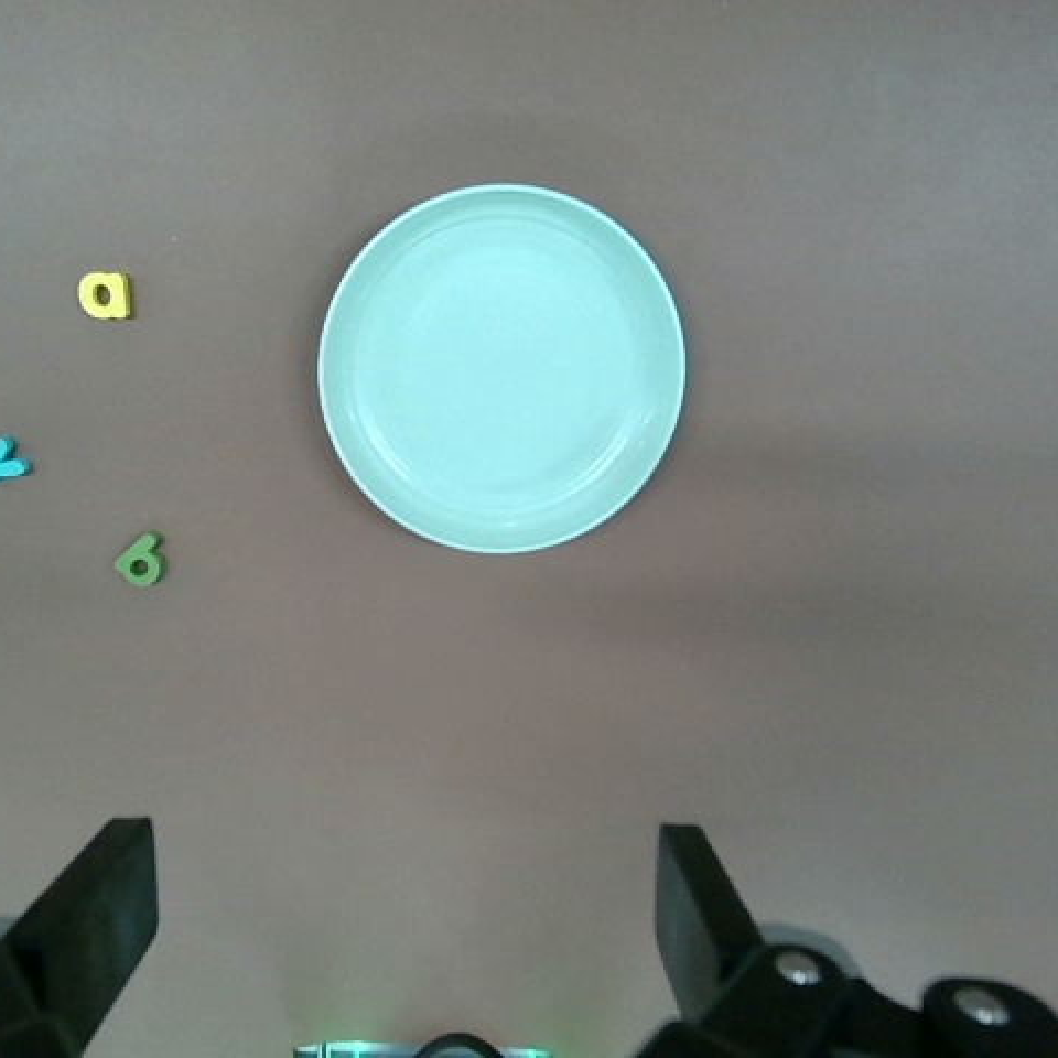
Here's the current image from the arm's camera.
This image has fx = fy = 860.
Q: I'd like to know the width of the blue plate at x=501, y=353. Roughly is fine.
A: 20 centimeters.
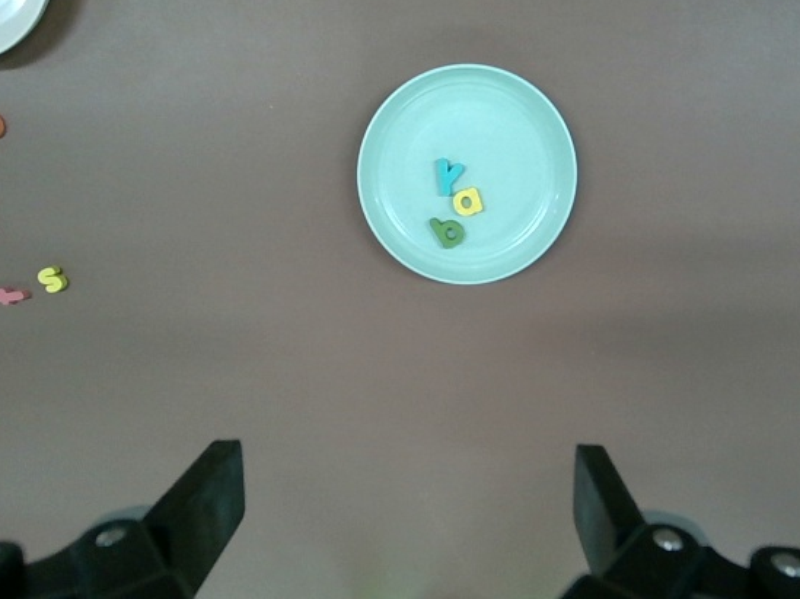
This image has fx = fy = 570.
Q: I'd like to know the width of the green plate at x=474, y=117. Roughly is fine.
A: 20 centimeters.
